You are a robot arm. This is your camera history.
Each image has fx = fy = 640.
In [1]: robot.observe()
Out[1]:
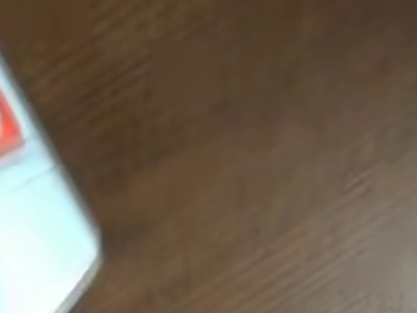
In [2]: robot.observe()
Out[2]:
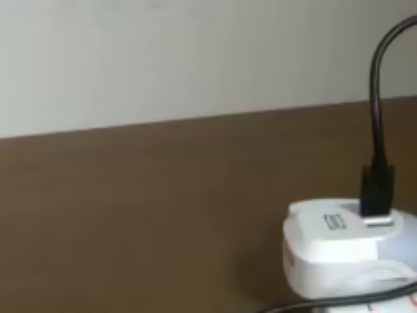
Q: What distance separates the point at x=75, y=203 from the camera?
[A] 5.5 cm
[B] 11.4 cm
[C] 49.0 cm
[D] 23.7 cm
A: [C] 49.0 cm
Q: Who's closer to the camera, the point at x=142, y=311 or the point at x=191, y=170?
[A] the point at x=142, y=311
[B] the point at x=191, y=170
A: [A] the point at x=142, y=311
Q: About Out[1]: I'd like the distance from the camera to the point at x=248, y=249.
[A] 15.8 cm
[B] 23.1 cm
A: [A] 15.8 cm
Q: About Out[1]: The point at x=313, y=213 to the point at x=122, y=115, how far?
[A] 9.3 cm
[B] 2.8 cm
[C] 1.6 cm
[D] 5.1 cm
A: [D] 5.1 cm
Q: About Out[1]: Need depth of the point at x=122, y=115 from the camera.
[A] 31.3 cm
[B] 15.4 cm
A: [B] 15.4 cm
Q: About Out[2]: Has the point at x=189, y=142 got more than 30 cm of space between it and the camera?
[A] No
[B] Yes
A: [B] Yes
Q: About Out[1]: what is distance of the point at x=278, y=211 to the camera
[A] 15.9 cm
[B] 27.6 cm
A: [A] 15.9 cm
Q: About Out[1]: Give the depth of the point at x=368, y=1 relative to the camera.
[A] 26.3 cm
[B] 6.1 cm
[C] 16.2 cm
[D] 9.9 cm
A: [C] 16.2 cm
